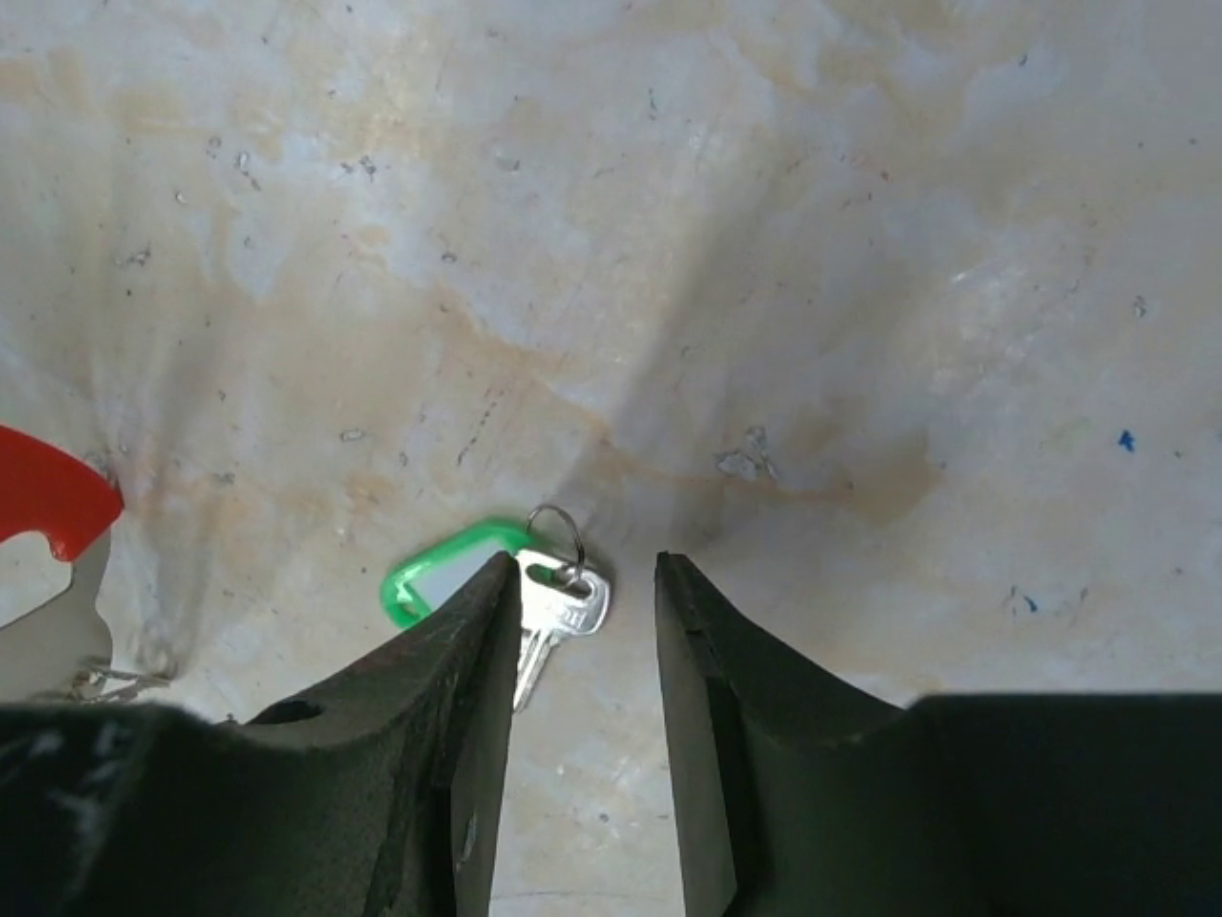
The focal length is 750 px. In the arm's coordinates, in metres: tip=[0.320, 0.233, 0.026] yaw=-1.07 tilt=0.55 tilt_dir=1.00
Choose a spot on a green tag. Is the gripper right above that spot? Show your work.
Green tag: pixel (430, 579)
Spot straight below the gripper: (607, 540)
Offset right in the picture ≈ -0.042 m
Offset up in the picture ≈ -0.017 m
Picture right, in the arm's axes = (cos(yaw), sin(yaw)) = (cos(-1.07), sin(-1.07)) = (0.480, -0.877)
Picture up, in the arm's axes = (-sin(yaw), cos(yaw)) = (0.877, 0.480)
Move = offset right · picture right + offset up · picture up = -0.042 · (0.480, -0.877) + (-0.017) · (0.877, 0.480) = (-0.035, 0.029) m
Goal = tip + move = (0.320, 0.233) + (-0.035, 0.029) = (0.285, 0.262) m
Distance to move = √((-0.035)² + 0.029²) = 0.045 m
Lined up (within 0.02 m)? 0.045 ≥ 0.02, so no
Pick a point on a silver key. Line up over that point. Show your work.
Silver key: pixel (568, 608)
Spot straight below the gripper: (607, 540)
Offset right in the picture ≈ -0.009 m
Offset up in the picture ≈ -0.019 m
Picture right, in the arm's axes = (cos(yaw), sin(yaw)) = (cos(-1.07), sin(-1.07)) = (0.480, -0.877)
Picture up, in the arm's axes = (-sin(yaw), cos(yaw)) = (0.877, 0.480)
Move = offset right · picture right + offset up · picture up = -0.009 · (0.480, -0.877) + (-0.019) · (0.877, 0.480) = (-0.021, -0.001) m
Goal = tip + move = (0.320, 0.233) + (-0.021, -0.001) = (0.299, 0.232) m
Distance to move = √((-0.021)² + (-0.001)²) = 0.021 m
Lined up to begin with (within 0.02 m)? 0.021 ≥ 0.02, so no
